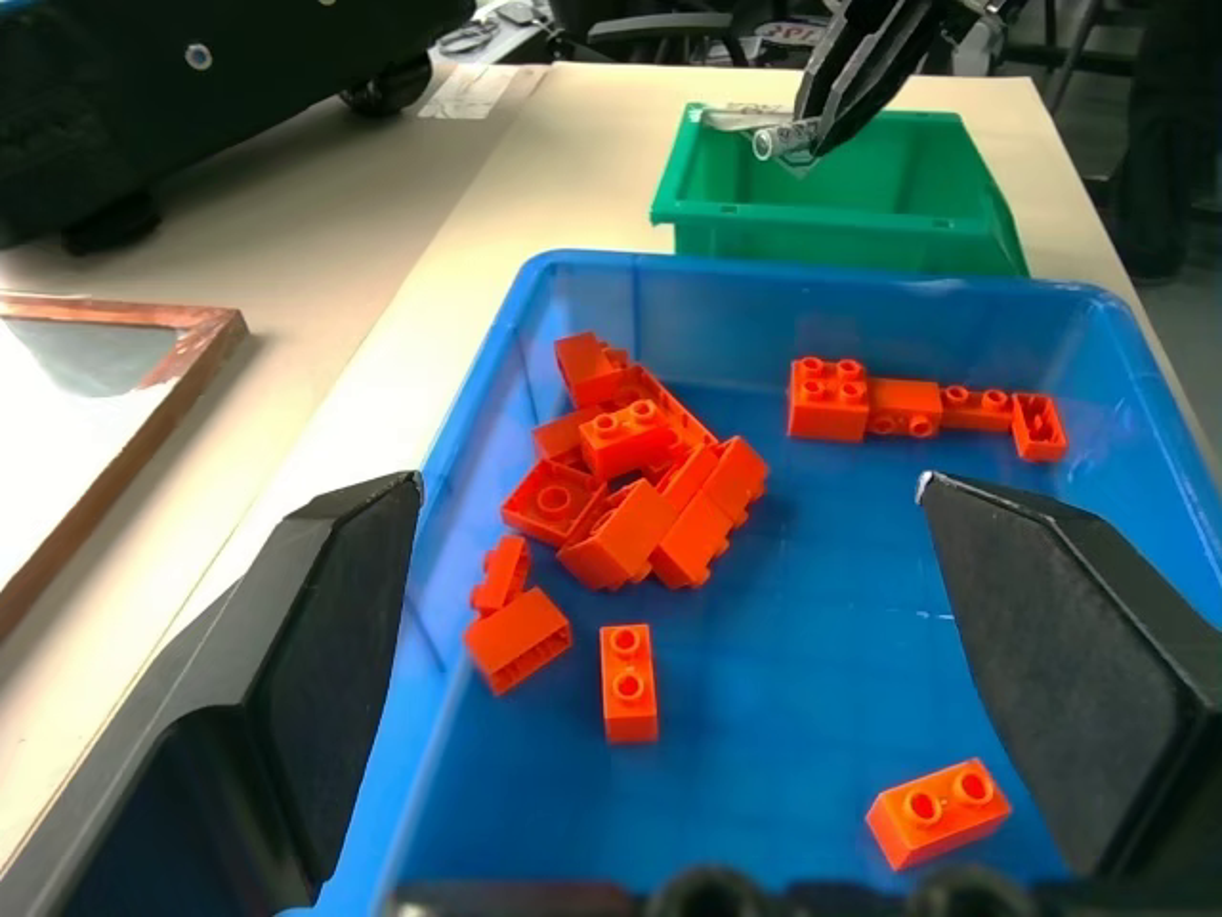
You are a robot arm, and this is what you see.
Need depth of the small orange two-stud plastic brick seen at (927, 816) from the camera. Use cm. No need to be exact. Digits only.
19
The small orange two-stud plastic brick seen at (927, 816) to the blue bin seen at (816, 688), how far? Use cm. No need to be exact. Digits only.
5
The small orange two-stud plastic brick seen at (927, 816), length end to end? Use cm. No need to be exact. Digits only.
3
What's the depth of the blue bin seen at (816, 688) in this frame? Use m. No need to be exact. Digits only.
0.23
